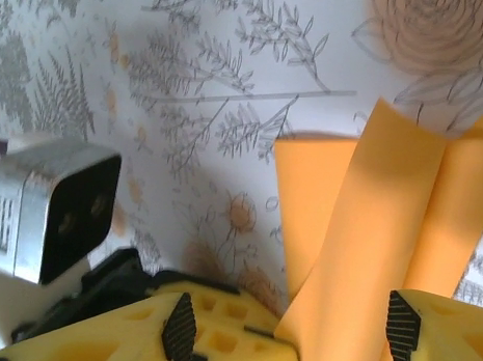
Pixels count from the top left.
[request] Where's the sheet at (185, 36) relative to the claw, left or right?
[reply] left
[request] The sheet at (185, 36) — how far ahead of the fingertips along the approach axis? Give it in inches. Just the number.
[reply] 4.8
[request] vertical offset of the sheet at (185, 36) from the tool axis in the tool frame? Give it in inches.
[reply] 1.7 up
